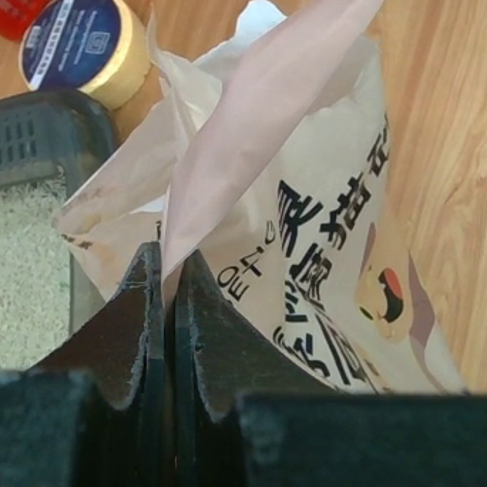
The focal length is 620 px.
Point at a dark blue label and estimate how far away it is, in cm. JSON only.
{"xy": [70, 42], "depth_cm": 49.3}
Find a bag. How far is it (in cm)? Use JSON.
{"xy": [247, 173], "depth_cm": 12.7}
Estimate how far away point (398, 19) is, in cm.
42.3
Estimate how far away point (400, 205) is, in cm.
38.4
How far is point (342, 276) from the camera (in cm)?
22.1
